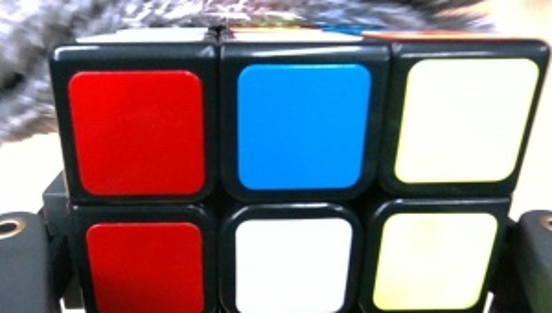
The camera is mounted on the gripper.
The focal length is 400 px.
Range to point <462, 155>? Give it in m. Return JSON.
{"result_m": 0.067}
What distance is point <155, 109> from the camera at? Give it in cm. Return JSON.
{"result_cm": 6.0}
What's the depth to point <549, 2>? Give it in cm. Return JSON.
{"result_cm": 25.6}
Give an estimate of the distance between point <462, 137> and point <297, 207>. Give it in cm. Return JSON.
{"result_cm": 2.8}
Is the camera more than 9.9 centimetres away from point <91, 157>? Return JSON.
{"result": false}
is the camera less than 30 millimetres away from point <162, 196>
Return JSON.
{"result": false}
